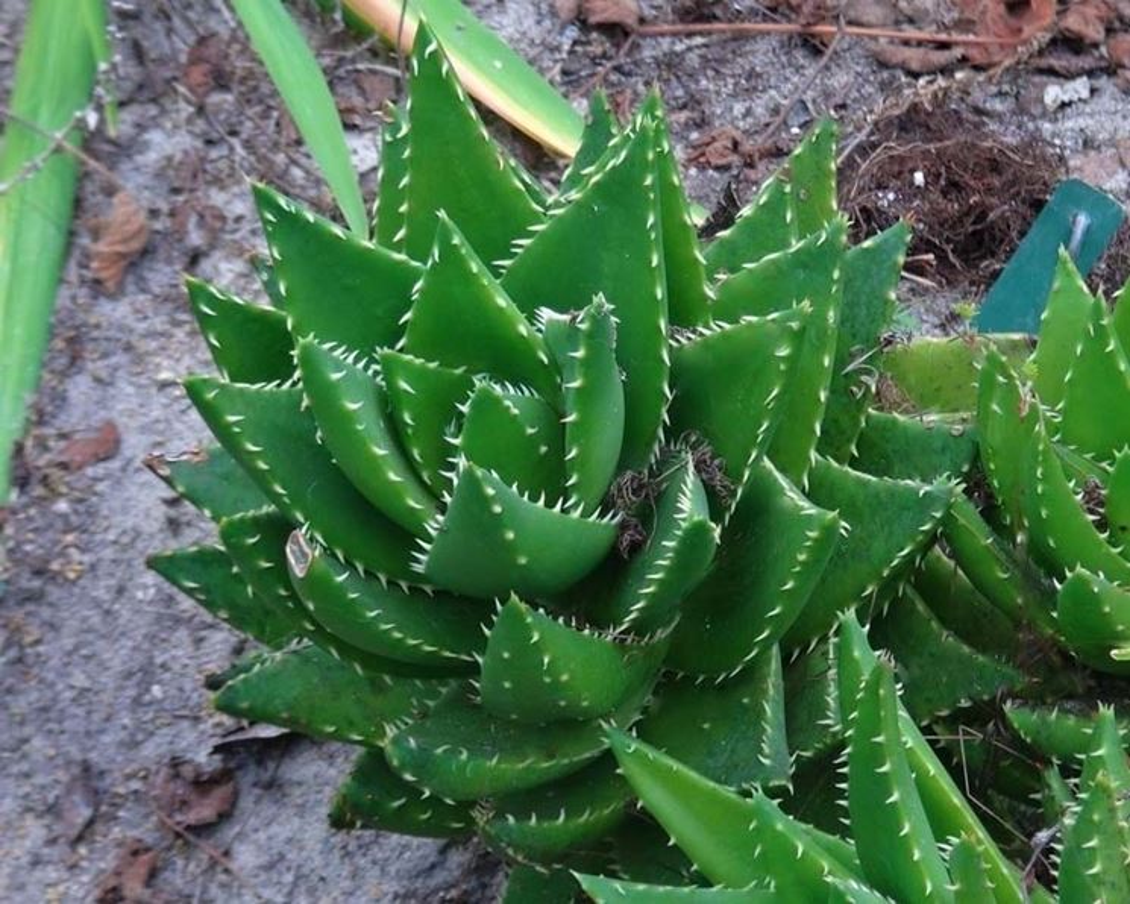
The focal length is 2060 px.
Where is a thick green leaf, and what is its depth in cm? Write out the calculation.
Location: (612, 275)
Opposite edges: (605, 160), (639, 466)
Apparent size = sqrt((639 - 605)^2 + (466 - 160)^2) = 308 px
Physical size: about 9.6 cm
Depth = focal length * physical size / apparent size = 2060 * 9.6 / 308 = 64.2 cm
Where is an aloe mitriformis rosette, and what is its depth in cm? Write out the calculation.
Location: (540, 472)
Opposite edges: (310, 733), (831, 132)
Apparent size = sqrt((831 - 310)^2 + (733 - 132)^2) = 795 px
Physical size: about 25.3 cm
Depth = focal length * physical size / apparent size = 2060 * 25.3 / 795 = 65.6 cm
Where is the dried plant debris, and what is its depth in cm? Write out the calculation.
Location: (948, 190)
Opposite edges: (845, 166), (1039, 210)
Apparent size = sqrt((1039 - 845)^2 + (210 - 166)^2) = 199 px
Physical size: about 9.9 cm
Depth = focal length * physical size / apparent size = 2060 * 9.9 / 199 = 102.5 cm
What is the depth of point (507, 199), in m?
0.68
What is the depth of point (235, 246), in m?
0.98
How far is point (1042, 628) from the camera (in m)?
0.69
